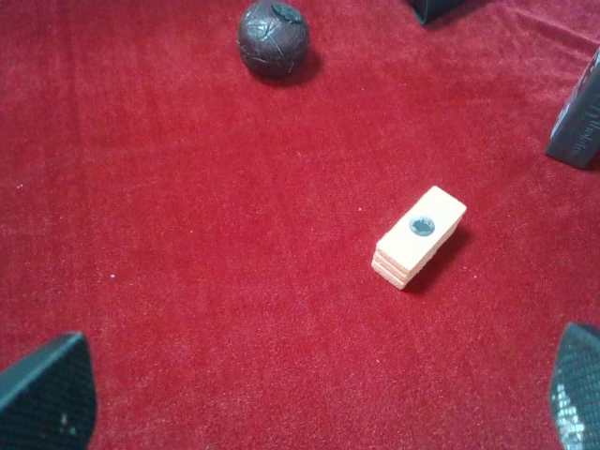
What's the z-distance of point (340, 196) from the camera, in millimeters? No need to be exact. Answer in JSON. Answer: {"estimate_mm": 407}
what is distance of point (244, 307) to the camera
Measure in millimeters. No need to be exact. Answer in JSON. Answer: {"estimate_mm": 361}
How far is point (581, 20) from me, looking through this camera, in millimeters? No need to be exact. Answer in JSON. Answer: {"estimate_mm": 507}
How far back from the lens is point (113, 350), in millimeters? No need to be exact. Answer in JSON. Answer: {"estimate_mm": 346}
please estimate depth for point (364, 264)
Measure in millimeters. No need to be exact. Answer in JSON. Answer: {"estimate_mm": 378}
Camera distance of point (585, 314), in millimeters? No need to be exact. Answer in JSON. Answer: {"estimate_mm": 359}
